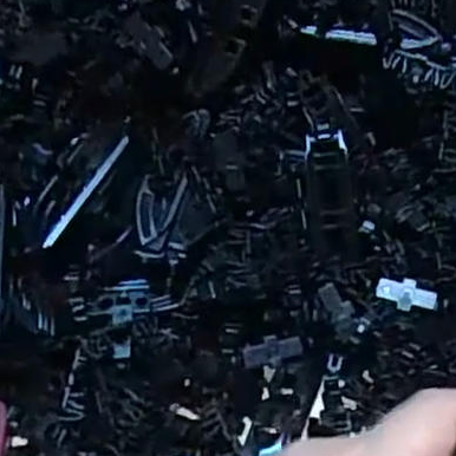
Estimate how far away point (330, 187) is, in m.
0.346
